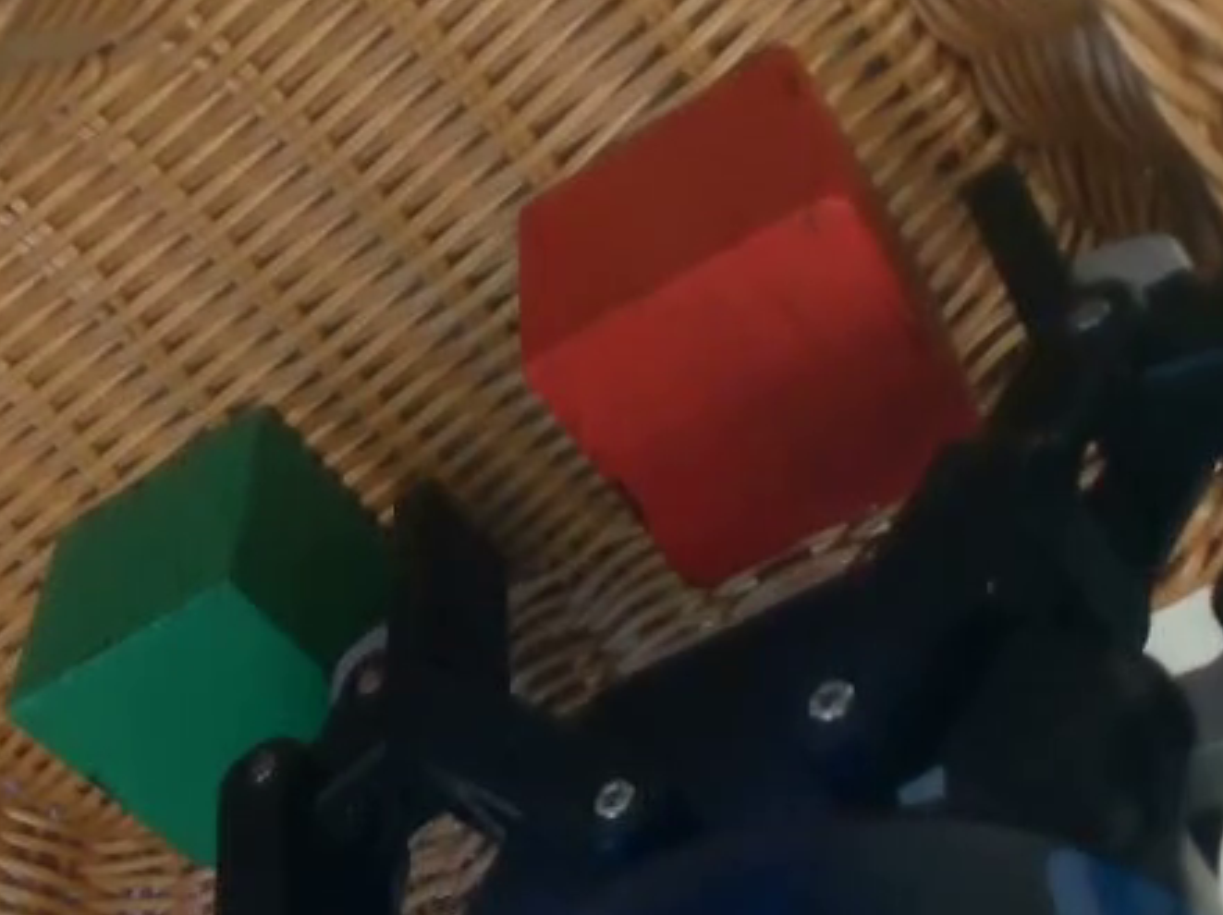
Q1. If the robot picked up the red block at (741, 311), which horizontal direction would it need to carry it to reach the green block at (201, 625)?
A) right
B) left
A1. B)

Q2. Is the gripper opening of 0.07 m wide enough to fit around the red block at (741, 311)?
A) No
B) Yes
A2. B)

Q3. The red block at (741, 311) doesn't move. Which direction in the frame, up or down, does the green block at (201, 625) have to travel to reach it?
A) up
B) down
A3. A)

